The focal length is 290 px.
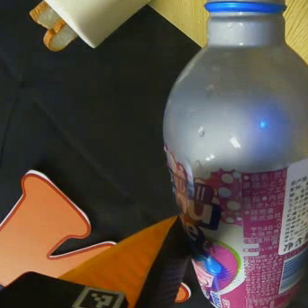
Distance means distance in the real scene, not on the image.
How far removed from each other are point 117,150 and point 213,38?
36.1cm

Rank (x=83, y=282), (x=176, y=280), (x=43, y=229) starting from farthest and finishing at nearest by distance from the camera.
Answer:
(x=43, y=229) > (x=176, y=280) > (x=83, y=282)

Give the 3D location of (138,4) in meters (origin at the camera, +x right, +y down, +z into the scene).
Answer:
(-0.038, -0.243, 0.375)

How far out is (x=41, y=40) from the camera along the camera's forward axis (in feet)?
1.56

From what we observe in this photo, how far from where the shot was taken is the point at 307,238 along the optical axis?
104 millimetres

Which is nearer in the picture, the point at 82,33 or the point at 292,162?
the point at 292,162

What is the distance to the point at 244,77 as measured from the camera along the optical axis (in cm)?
7.8

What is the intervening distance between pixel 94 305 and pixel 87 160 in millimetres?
372

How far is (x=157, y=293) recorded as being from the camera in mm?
94

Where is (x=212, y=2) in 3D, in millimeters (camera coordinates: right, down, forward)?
(16, -54, 78)

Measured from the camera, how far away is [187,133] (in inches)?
3.49

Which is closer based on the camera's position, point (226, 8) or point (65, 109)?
point (226, 8)

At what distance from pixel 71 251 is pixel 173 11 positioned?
0.46m

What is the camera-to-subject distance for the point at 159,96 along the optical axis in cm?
44.1

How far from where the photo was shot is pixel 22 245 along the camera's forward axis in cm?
43.6

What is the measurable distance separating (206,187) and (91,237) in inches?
14.96

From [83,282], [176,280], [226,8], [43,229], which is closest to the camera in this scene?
[226,8]

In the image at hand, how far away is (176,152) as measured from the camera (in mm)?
96

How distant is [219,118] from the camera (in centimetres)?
8.0

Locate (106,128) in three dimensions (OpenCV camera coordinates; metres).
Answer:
(-0.076, -0.042, 0.441)

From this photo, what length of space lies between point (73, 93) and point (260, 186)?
420 mm

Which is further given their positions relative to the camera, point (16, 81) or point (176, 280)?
point (16, 81)
